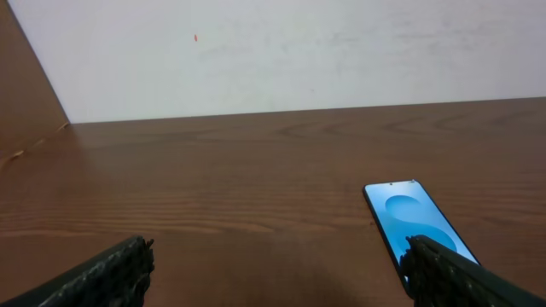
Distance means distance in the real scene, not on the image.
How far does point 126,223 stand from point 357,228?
285 millimetres

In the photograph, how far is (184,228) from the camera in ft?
1.10

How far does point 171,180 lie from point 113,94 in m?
0.33

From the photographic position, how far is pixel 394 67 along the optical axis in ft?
1.85

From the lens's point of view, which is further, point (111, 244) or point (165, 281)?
point (111, 244)

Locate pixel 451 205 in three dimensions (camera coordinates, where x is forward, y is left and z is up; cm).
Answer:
(33.2, -21.3, -6.3)

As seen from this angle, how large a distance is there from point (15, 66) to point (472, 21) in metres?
0.89

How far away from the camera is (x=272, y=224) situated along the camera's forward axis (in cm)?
33.0

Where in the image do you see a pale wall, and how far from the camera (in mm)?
(273, 51), 558 mm

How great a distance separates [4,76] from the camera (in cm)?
52.5

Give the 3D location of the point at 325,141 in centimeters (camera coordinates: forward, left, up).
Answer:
(48.9, -8.8, 2.1)

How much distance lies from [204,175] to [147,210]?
9.6 cm

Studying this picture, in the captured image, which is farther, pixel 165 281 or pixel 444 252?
pixel 165 281

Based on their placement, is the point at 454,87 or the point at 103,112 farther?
the point at 103,112

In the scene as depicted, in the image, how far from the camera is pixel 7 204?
0.41 m

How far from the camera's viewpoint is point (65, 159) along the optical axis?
507 mm

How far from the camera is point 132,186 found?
0.42m

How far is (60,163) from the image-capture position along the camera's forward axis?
0.50m
